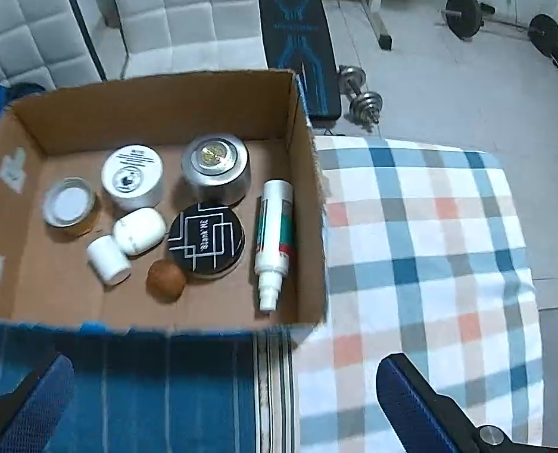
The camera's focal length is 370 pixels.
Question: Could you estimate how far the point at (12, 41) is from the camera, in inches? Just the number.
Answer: 26.0

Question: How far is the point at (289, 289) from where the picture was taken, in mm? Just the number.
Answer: 363

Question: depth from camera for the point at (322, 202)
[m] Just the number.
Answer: 0.286

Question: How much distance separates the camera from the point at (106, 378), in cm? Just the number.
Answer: 31.5

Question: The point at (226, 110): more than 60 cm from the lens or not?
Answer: No.

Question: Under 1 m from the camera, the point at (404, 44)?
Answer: No.

